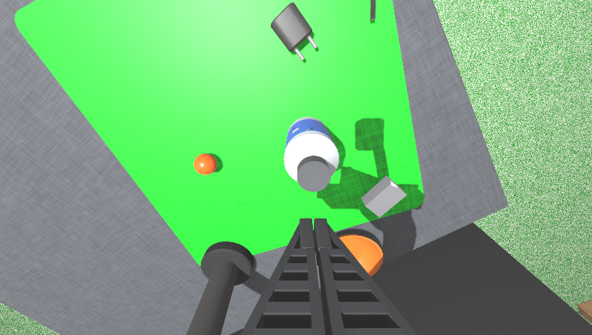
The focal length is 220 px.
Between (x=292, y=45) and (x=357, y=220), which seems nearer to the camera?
(x=292, y=45)

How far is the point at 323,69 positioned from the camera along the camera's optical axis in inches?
10.52

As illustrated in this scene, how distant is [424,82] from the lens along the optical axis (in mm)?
273

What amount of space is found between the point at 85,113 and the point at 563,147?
6.117 ft

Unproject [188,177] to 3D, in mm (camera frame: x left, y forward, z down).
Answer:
(162, 329, 15)

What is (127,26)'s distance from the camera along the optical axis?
25.0 centimetres

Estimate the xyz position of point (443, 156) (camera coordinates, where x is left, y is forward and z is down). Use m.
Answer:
(-0.213, 0.314, -0.016)

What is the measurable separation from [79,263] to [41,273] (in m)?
0.09

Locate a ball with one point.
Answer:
[205, 164]

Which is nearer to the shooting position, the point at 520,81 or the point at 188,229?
the point at 188,229

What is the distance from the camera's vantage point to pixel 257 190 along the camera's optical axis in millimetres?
337

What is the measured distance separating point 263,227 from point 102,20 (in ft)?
1.10

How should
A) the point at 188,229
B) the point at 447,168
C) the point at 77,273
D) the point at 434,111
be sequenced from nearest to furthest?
the point at 434,111, the point at 447,168, the point at 188,229, the point at 77,273

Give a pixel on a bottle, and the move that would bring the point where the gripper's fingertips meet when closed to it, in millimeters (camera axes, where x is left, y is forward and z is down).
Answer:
[311,154], offset (-5, 90, -41)

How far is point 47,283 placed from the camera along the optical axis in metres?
0.43

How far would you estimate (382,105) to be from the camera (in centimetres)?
28.4

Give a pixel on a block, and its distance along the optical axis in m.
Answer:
[383, 196], 0.315 m

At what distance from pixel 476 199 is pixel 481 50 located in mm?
978

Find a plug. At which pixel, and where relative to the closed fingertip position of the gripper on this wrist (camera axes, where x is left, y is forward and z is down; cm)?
(292, 28), offset (1.2, 12.5, -17.8)

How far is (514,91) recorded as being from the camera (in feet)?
3.34

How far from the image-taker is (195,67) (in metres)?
0.27
